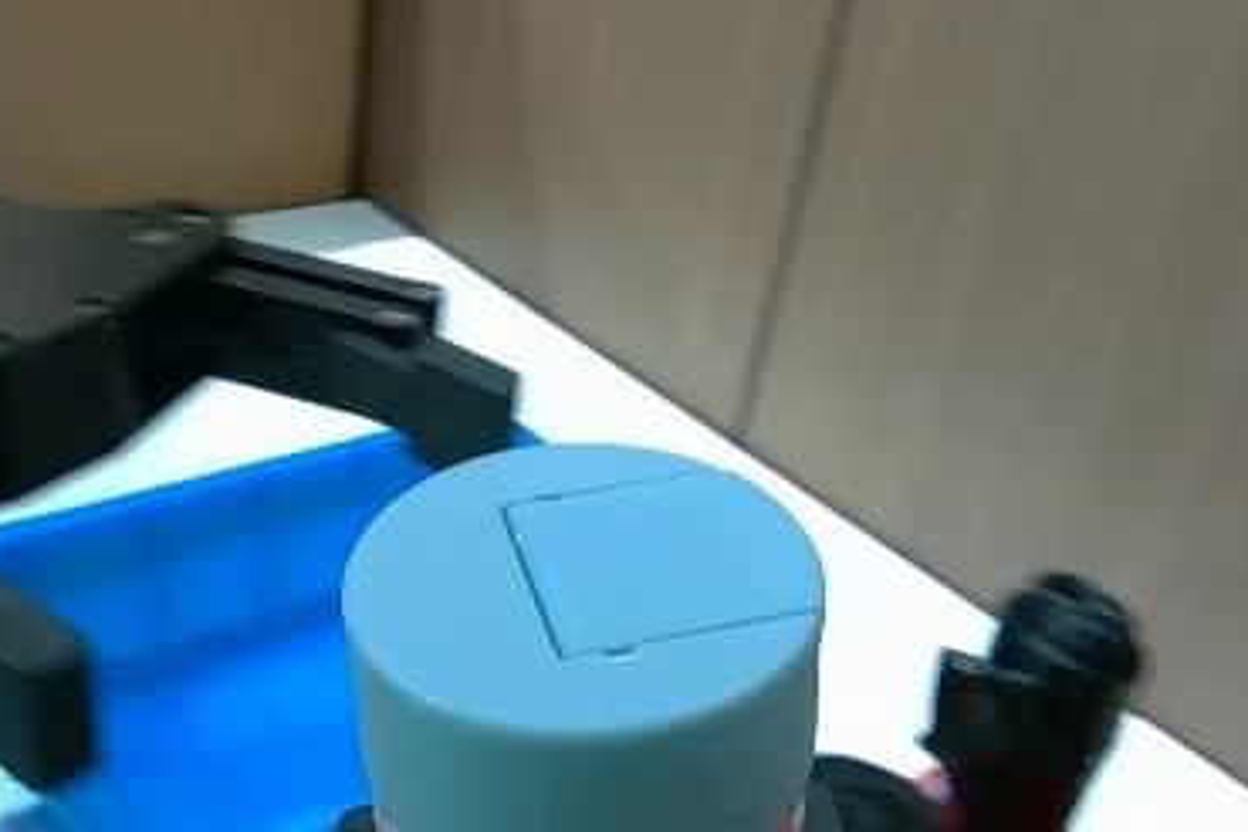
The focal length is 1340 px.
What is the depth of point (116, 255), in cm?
20.3
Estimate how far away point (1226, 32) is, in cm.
49.0
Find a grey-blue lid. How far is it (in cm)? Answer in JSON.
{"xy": [580, 620], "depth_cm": 12.1}
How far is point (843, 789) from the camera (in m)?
0.269
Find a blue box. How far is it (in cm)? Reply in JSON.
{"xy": [197, 586], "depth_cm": 50.7}
